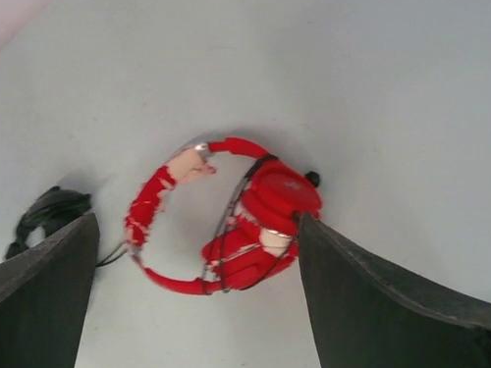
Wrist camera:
**Question:** From the tips of the fingers, how far is it to the red headphones seen at x=250, y=251? (in cm) Reply in plain English.
**Answer:** My estimate: 23cm.

